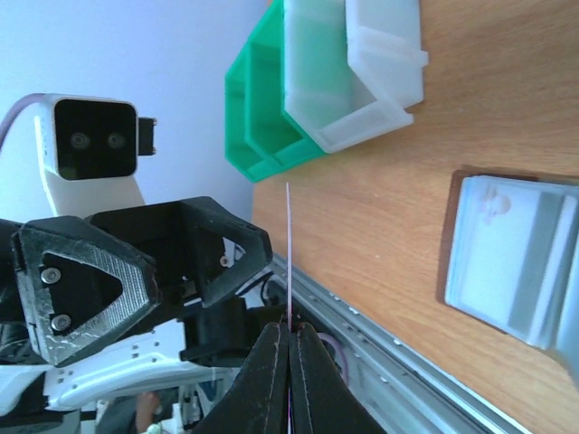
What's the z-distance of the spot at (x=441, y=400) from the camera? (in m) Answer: 0.284
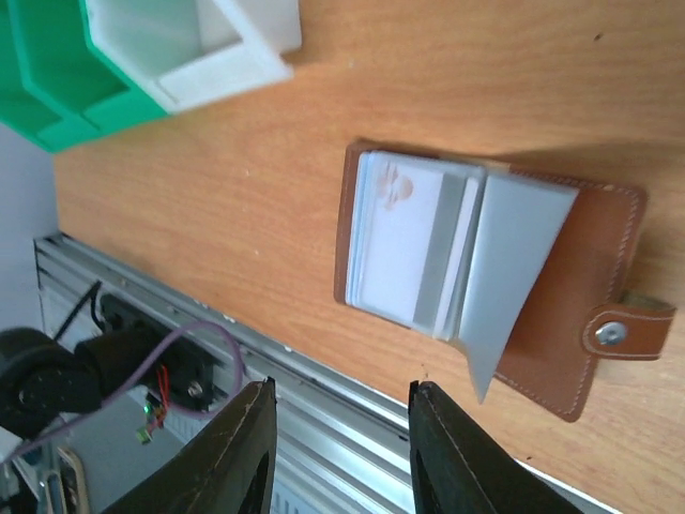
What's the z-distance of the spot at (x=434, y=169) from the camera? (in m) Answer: 0.217
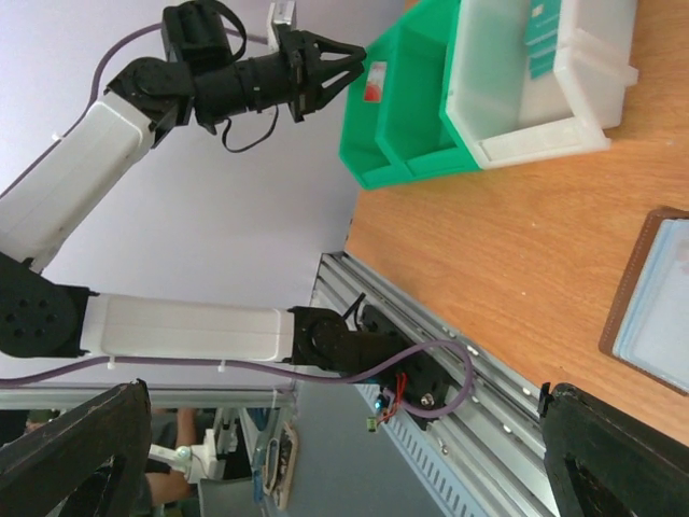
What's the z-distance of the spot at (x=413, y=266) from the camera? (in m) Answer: 0.530
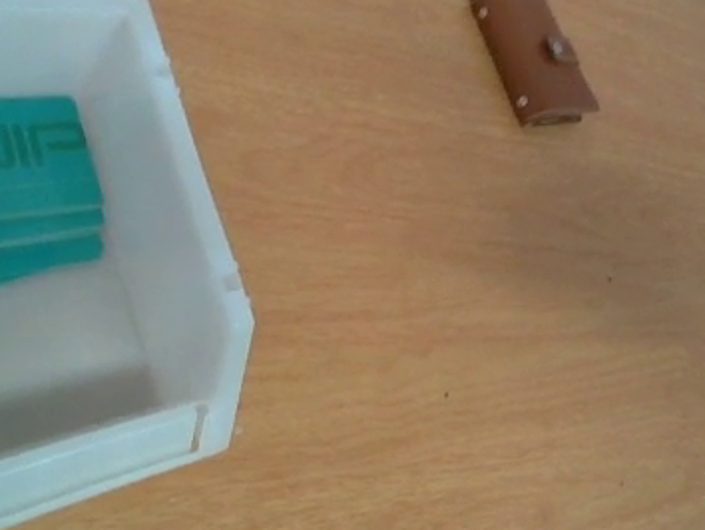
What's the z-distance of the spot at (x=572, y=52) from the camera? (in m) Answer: 0.588
